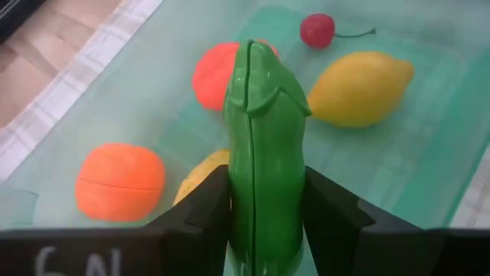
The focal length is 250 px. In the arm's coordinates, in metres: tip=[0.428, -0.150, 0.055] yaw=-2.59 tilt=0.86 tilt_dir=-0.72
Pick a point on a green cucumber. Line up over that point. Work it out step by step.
Green cucumber: at (263, 138)
Spot straight below the gripper: (268, 177)
Gap right in the image ≈ 0.006 m, ignoring height (the point only appears left of the landing spot because of the viewpoint)
Gap up in the image ≈ 0.004 m
Image right, in the arm's axes = (cos(yaw), sin(yaw)) = (cos(-2.59), sin(-2.59)) = (-0.852, -0.524)
Image up, in the arm's axes = (-sin(yaw), cos(yaw)) = (0.524, -0.852)
Move = gap right · image right + gap up · image up = 0.006 · (-0.852, -0.524) + 0.004 · (0.524, -0.852) = (-0.003, -0.007) m
Goal = tip + move = (0.428, -0.150) + (-0.003, -0.007) = (0.425, -0.157) m
Distance to move = √((-0.003)² + (-0.007)²) = 0.008 m
Lined up before the move (within 0.02 m)? 0.008 < 0.02, so yes
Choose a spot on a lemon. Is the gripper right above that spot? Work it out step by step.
Lemon: at (360, 87)
Spot straight below the gripper: (268, 177)
Gap right in the image ≈ 0.050 m
Gap up in the image ≈ 0.055 m
Image right, in the arm's axes = (cos(yaw), sin(yaw)) = (cos(-2.59), sin(-2.59)) = (-0.852, -0.524)
Image up, in the arm's axes = (-sin(yaw), cos(yaw)) = (0.524, -0.852)
Move = gap right · image right + gap up · image up = 0.050 · (-0.852, -0.524) + 0.055 · (0.524, -0.852) = (-0.014, -0.073) m
Goal = tip + move = (0.428, -0.150) + (-0.014, -0.073) = (0.414, -0.223) m
Distance to move = √((-0.014)² + (-0.073)²) = 0.074 m
Lined up (within 0.02 m)? 0.074 ≥ 0.02, so no
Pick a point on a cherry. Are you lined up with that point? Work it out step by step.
Cherry: at (318, 28)
Spot straight below the gripper: (268, 177)
Gap right in the image ≈ 0.034 m
Gap up in the image ≈ 0.116 m
Image right, in the arm's axes = (cos(yaw), sin(yaw)) = (cos(-2.59), sin(-2.59)) = (-0.852, -0.524)
Image up, in the arm's axes = (-sin(yaw), cos(yaw)) = (0.524, -0.852)
Move = gap right · image right + gap up · image up = 0.034 · (-0.852, -0.524) + 0.116 · (0.524, -0.852) = (0.032, -0.117) m
Goal = tip + move = (0.428, -0.150) + (0.032, -0.117) = (0.460, -0.267) m
Distance to move = √(0.032² + (-0.117)²) = 0.121 m
Lined up (within 0.02 m)? 0.121 ≥ 0.02, so no
